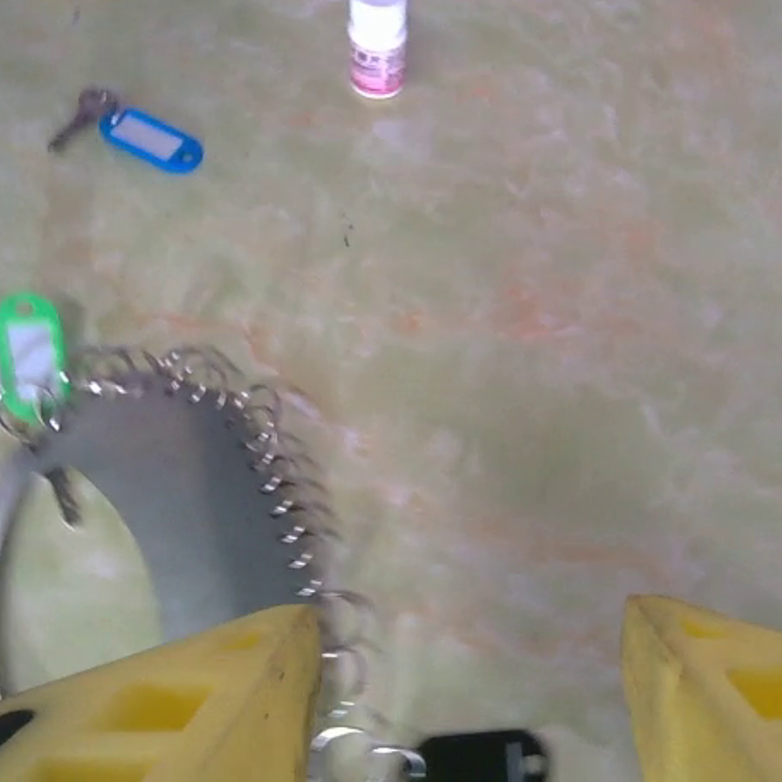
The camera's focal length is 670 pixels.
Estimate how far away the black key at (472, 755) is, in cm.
22.7
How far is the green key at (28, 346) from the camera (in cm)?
25.8
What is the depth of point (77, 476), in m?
0.242
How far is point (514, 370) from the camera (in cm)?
28.2
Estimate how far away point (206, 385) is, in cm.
26.3
